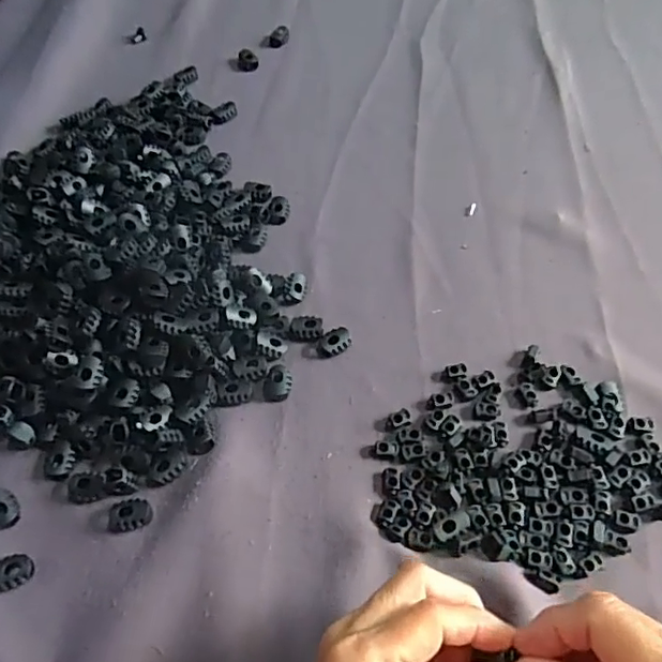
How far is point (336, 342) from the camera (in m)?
0.40
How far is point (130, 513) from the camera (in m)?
0.33
